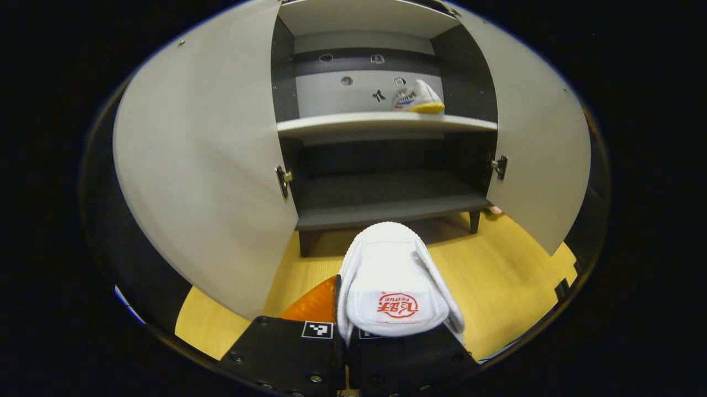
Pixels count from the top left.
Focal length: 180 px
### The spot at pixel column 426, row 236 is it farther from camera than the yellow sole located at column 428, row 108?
yes

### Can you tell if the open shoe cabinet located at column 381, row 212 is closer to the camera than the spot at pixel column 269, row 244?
no

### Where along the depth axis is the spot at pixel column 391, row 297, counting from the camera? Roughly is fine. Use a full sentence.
The spot at pixel column 391, row 297 sits 3 in from the camera.

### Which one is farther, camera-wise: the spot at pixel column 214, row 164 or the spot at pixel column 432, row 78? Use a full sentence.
Comparing the spot at pixel column 432, row 78 and the spot at pixel column 214, row 164, the more distant object is the spot at pixel column 432, row 78.

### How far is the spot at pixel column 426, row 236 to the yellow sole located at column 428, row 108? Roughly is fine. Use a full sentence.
Measured in 3D, the distance from the spot at pixel column 426, row 236 to the yellow sole located at column 428, row 108 is 13 in.

